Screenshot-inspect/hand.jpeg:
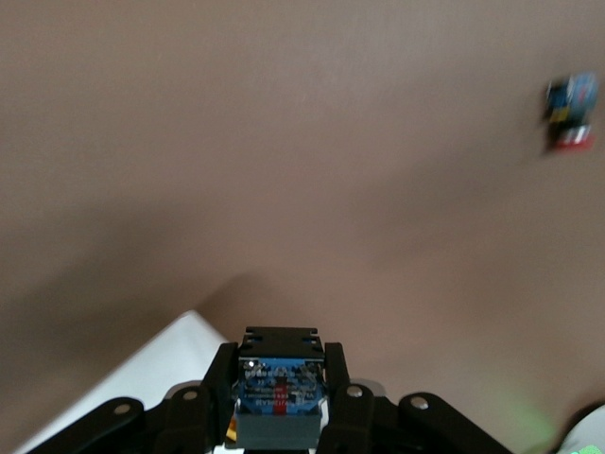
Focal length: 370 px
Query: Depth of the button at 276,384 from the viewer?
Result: About 13.9 cm.
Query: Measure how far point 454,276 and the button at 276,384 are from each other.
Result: About 37.0 cm, straight-line.
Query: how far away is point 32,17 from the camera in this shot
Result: 31.0 cm or so.
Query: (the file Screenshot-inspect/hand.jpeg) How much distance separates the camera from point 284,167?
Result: That's 38.1 cm.
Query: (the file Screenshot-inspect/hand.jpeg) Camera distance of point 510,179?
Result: Maybe 43.2 cm.
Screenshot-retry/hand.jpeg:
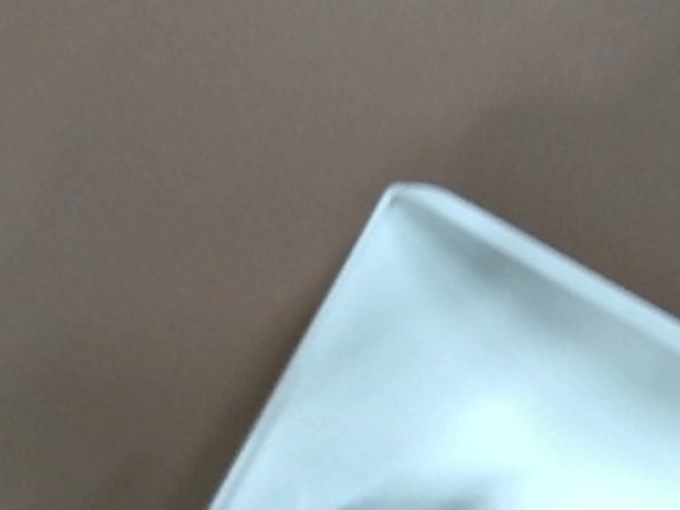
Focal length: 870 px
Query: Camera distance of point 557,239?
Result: Looks like 28.9 cm.
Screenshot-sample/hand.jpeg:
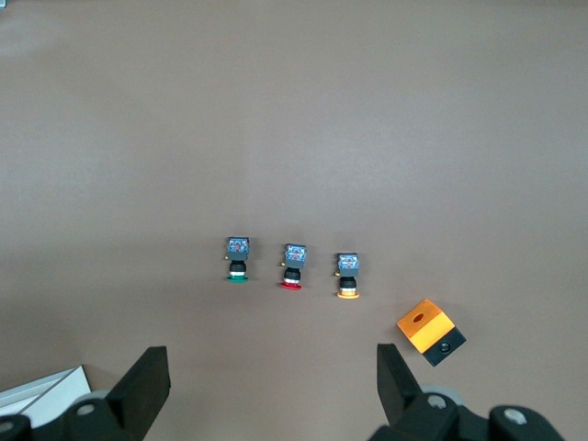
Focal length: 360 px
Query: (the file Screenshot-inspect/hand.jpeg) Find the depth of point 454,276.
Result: Estimated at 45.3 cm.
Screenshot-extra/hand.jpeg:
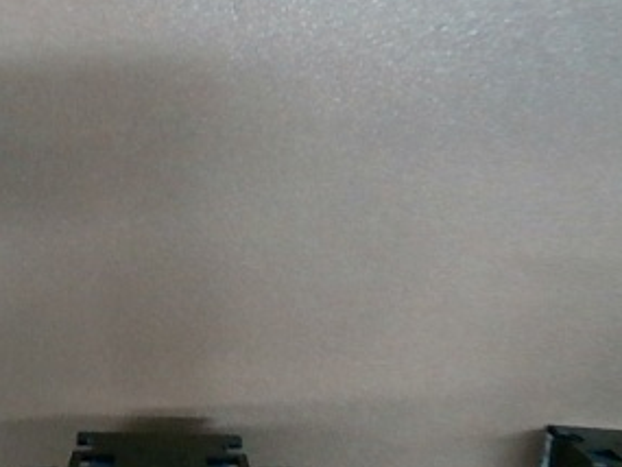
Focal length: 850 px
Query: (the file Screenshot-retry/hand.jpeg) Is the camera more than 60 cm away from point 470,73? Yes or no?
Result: no
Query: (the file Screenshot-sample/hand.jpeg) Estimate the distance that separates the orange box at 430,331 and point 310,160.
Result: I get 34.6 cm.
